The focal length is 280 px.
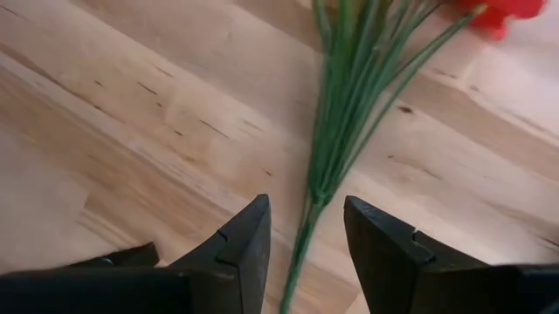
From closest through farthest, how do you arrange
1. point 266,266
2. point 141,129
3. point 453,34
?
point 266,266
point 453,34
point 141,129

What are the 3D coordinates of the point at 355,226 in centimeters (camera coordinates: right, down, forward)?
(2.3, 2.2, 9.1)

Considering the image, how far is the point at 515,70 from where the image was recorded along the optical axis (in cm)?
14.3

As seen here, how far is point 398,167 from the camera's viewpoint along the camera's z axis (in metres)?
0.153

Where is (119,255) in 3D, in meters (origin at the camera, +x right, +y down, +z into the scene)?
(-0.102, 0.061, 0.172)

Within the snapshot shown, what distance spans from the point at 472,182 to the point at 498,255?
44mm

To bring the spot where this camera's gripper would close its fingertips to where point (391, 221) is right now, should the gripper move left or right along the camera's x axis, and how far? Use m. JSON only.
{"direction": "right", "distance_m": 0.020}

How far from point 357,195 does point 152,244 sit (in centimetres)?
12.6

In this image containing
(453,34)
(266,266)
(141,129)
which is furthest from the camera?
(141,129)

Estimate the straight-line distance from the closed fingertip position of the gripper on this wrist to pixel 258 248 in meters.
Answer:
0.037

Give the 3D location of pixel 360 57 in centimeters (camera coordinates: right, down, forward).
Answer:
(3.8, -5.1, 14.3)

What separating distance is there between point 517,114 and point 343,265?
12.2 cm

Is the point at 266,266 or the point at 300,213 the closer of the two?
the point at 266,266

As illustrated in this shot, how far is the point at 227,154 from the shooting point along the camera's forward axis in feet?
0.530

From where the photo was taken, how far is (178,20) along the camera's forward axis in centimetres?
15.6

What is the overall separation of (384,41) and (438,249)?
0.114 m

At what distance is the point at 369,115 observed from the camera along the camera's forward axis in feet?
0.489

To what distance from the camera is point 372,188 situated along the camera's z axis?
156 mm

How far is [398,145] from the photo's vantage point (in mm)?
152

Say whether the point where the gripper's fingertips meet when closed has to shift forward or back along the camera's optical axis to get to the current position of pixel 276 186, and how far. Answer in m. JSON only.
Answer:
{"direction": "forward", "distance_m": 0.051}

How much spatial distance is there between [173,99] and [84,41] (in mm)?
64

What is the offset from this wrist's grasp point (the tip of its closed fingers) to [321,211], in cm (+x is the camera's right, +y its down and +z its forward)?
(1.0, 1.2, 5.0)

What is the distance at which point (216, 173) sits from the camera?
0.536ft

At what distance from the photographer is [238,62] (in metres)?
0.156

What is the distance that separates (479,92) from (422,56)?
3.5 cm

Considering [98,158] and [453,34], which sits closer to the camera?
[453,34]
